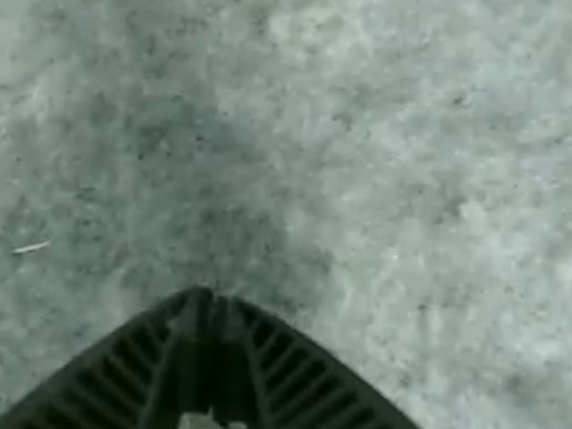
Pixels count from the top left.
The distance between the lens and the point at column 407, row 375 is 13.8 cm.
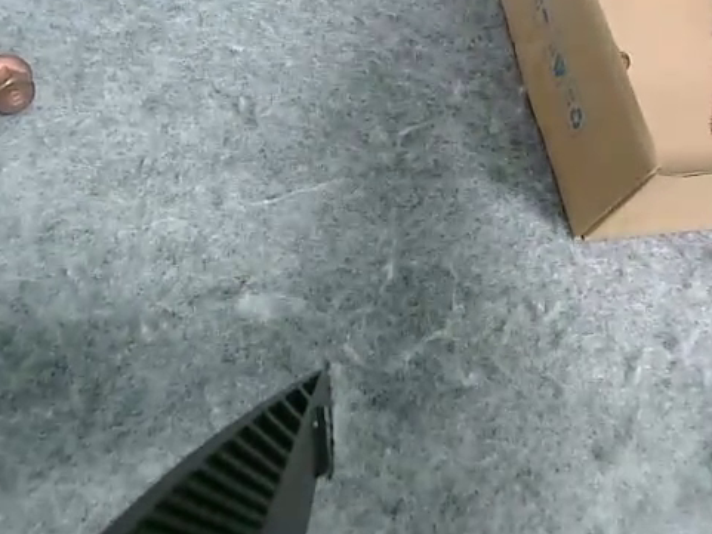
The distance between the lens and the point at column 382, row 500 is 20.1 cm.
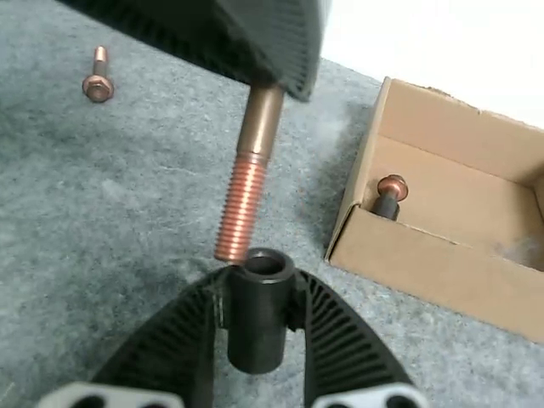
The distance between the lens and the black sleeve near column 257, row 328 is 11.3 cm.
